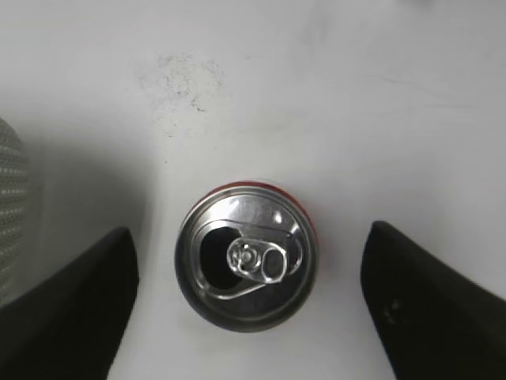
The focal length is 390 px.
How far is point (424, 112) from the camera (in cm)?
27.9
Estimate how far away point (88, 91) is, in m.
0.286
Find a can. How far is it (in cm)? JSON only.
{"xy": [247, 257], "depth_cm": 14.3}
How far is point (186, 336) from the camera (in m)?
0.282
